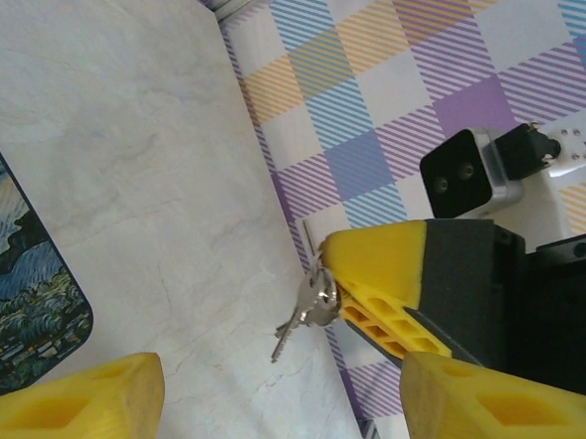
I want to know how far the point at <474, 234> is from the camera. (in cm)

15.0cm.

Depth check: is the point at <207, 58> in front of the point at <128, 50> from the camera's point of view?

No.

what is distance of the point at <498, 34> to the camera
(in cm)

53.7cm.

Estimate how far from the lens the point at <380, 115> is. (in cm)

60.3cm.

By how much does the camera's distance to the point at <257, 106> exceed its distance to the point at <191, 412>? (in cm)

36.9cm.

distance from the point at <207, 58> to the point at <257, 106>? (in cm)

14.3cm.

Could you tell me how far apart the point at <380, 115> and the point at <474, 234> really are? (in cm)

48.7cm.

